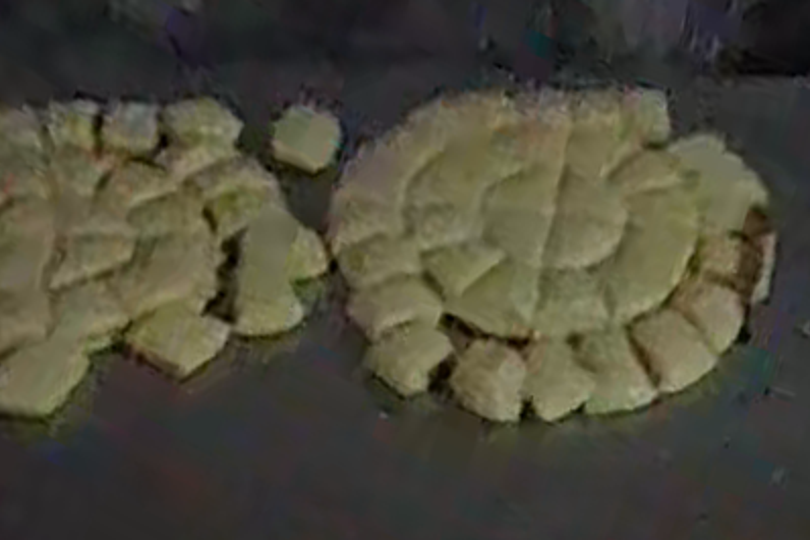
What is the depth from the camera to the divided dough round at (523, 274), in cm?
81.6
